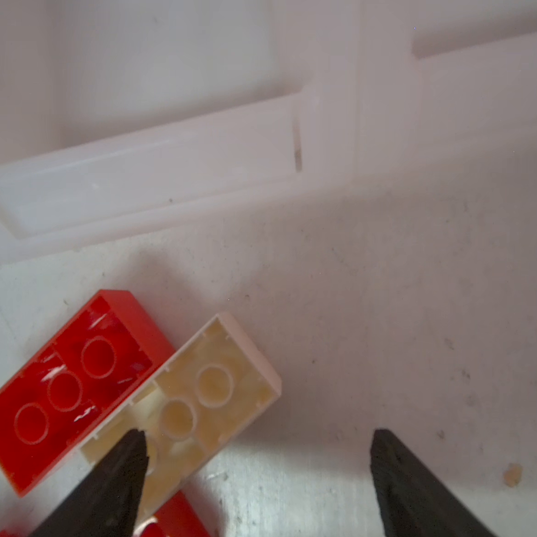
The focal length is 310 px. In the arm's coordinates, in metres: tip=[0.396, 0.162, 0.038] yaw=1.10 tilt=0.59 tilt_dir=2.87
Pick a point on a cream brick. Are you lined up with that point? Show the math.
Cream brick: pixel (208, 393)
Where the gripper would land: (259, 417)
Gap right in the picture ≈ -0.015 m
Gap up in the picture ≈ 0.014 m
Picture right, in the arm's axes = (cos(yaw), sin(yaw)) = (cos(1.10), sin(1.10)) = (0.454, 0.891)
Picture up, in the arm's axes = (-sin(yaw), cos(yaw)) = (-0.891, 0.454)
Move = gap right · picture right + gap up · picture up = -0.015 · (0.454, 0.891) + 0.014 · (-0.891, 0.454) = (-0.019, -0.007) m
New position = tip + move = (0.396, 0.162) + (-0.019, -0.007) = (0.377, 0.155) m
Distance to move = √((-0.019)² + (-0.007)²) = 0.02025 m
Lined up (within 0.02 m)? 0.02025 ≥ 0.02, so no
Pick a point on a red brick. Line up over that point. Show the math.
Red brick: pixel (64, 393)
Where the gripper would land: (259, 417)
Gap right in the picture ≈ -0.067 m
Gap up in the picture ≈ 0.012 m
Picture right, in the arm's axes = (cos(yaw), sin(yaw)) = (cos(1.10), sin(1.10)) = (0.454, 0.891)
Picture up, in the arm's axes = (-sin(yaw), cos(yaw)) = (-0.891, 0.454)
Move = gap right · picture right + gap up · picture up = -0.067 · (0.454, 0.891) + 0.012 · (-0.891, 0.454) = (-0.041, -0.054) m
New position = tip + move = (0.396, 0.162) + (-0.041, -0.054) = (0.355, 0.108) m
Distance to move = √((-0.041)² + (-0.054)²) = 0.068 m
Lined up to begin with (within 0.02 m)? 0.068 ≥ 0.02, so no
